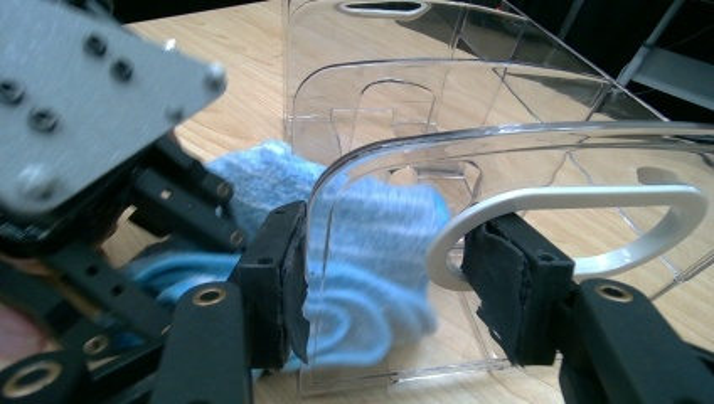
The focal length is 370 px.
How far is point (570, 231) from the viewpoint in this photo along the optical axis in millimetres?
273

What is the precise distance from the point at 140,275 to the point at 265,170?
6.9 cm

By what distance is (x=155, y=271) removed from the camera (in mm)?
141

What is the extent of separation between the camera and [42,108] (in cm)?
7.3

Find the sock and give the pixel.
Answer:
(371,228)

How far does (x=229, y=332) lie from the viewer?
0.06 meters

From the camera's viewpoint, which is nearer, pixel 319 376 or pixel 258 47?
pixel 319 376

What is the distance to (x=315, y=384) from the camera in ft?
0.57

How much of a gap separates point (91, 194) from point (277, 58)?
13.20 inches

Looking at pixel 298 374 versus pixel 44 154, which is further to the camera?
pixel 298 374

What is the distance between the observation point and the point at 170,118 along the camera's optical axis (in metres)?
0.09

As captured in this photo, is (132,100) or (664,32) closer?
(132,100)

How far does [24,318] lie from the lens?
117mm

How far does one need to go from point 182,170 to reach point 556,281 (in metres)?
0.14

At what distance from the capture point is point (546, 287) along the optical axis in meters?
0.07

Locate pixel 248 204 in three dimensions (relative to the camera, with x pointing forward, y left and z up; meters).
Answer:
(0.170, 0.050, -0.001)

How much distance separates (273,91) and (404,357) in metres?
0.28

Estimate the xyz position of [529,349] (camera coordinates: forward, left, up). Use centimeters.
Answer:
(7.4, -3.5, -3.0)
